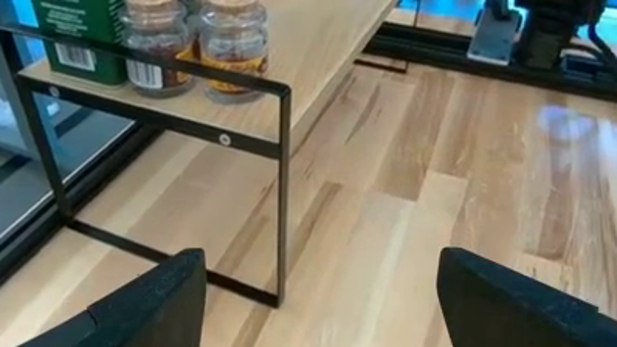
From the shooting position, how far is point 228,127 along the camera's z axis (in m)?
0.29

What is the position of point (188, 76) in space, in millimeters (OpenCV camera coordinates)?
(-75, -60, 308)

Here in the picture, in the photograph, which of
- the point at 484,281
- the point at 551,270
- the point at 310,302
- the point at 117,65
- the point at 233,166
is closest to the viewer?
the point at 484,281

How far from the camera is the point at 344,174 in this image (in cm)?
49.9

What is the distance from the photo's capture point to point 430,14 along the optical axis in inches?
31.79

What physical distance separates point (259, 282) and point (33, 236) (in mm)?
189

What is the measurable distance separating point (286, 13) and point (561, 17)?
367 mm

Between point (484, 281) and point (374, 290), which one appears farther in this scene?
point (374, 290)

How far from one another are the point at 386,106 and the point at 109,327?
561 millimetres

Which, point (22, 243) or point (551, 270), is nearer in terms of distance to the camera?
point (22, 243)

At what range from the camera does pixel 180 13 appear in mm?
289

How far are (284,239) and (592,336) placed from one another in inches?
10.51

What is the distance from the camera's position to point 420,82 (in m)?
0.66

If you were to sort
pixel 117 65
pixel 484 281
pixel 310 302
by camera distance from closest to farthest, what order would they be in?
pixel 484 281
pixel 117 65
pixel 310 302

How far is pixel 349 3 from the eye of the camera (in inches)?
17.81

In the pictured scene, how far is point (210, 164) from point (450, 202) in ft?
0.77

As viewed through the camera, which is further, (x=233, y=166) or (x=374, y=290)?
(x=233, y=166)

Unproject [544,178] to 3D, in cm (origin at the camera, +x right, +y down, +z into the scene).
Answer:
(23.2, 0.6, 51.2)

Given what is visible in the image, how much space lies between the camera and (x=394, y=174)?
1.652 ft

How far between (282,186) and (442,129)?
1.059 ft

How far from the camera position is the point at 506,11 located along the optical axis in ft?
2.51

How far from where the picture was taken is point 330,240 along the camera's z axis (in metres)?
0.43

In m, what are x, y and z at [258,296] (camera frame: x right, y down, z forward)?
(-0.039, 0.093, 0.375)
